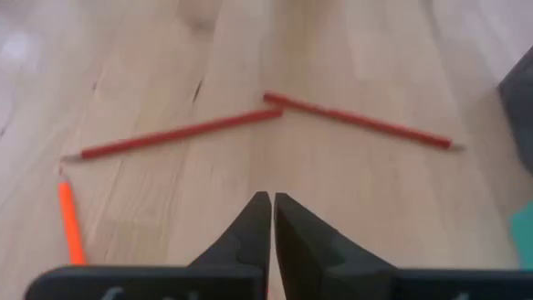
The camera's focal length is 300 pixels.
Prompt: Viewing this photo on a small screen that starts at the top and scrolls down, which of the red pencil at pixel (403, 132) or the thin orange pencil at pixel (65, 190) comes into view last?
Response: The thin orange pencil

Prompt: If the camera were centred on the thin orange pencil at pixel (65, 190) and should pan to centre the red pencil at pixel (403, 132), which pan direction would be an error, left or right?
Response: Left

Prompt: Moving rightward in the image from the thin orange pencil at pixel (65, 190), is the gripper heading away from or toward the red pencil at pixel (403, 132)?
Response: Toward

